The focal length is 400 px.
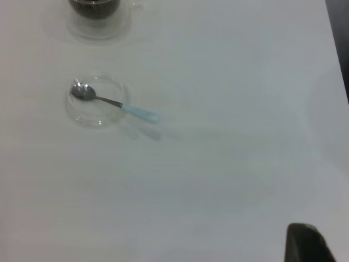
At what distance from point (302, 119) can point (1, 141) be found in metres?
0.408

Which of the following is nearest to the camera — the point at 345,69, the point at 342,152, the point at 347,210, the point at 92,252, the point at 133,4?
the point at 92,252

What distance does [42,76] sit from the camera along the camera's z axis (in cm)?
58.1

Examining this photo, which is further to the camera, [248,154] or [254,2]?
[254,2]

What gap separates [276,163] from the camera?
52.5 centimetres

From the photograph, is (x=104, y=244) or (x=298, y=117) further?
(x=298, y=117)

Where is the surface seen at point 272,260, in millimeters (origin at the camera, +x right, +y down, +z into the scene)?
(113, 151, 457)

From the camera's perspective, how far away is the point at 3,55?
1.961ft

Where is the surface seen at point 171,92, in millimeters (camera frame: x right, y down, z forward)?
(-5, -56, 579)

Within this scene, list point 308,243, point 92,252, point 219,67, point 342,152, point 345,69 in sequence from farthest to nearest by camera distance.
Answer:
point 345,69 > point 219,67 > point 342,152 > point 92,252 > point 308,243

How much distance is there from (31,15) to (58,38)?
6.6 centimetres

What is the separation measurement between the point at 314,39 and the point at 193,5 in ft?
0.678

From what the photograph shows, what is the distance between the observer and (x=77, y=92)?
0.561m

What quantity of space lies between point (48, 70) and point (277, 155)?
0.346 metres

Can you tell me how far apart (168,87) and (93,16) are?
15.2cm

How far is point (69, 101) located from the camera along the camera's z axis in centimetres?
56.1

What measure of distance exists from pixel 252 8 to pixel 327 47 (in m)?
0.141

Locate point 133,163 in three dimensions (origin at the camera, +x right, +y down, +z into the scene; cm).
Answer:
(-5.2, 4.3, 51.5)

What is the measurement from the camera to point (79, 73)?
588mm

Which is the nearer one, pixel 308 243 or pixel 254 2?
pixel 308 243

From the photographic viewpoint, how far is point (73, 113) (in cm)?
55.0

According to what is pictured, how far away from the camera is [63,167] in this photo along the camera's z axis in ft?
1.664

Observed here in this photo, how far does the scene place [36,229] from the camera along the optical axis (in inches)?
18.26
